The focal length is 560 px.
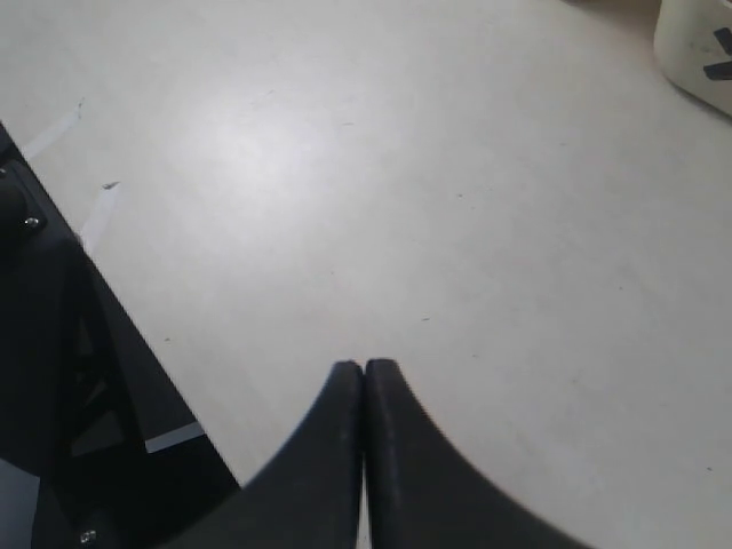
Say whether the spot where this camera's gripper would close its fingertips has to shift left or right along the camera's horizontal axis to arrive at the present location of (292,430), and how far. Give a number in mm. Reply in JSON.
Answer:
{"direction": "left", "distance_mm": 48}

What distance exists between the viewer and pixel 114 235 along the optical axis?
475 mm

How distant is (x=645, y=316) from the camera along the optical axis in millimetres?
351

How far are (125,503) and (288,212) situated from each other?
32.0cm

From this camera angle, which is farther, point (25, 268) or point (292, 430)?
point (25, 268)

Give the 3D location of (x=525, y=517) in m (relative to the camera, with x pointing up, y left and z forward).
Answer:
(-0.030, -0.018, 0.064)

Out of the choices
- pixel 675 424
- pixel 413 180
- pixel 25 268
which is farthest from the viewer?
pixel 25 268

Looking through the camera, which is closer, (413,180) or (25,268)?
(413,180)

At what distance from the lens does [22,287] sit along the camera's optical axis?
1.522 ft

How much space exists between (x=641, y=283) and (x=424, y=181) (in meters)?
0.162

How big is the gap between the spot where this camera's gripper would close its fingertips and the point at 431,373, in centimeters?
25.8

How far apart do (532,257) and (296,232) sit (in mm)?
175

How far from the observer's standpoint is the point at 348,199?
1.424 ft

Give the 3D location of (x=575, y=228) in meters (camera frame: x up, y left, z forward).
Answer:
(0.015, -0.143, 0.383)

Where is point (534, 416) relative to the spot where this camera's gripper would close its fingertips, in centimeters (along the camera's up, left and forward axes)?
(-6.9, -10.4, 22.5)

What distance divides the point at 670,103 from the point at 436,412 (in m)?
0.270

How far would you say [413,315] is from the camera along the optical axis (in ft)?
1.271

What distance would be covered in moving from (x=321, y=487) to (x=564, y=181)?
366 millimetres

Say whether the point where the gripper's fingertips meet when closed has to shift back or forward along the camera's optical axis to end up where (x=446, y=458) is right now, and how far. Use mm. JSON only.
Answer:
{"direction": "back", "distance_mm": 42}

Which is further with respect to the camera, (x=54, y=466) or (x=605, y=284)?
(x=54, y=466)

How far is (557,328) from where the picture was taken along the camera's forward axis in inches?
14.23

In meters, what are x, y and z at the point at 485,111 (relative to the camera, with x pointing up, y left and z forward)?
(0.107, -0.093, 0.434)

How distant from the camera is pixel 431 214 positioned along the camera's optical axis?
41.2cm

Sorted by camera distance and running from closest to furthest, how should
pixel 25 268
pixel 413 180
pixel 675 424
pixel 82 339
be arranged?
pixel 675 424 → pixel 413 180 → pixel 25 268 → pixel 82 339

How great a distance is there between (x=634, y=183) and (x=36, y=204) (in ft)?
1.541

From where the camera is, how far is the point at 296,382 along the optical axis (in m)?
0.390

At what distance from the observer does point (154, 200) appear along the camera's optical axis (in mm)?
478
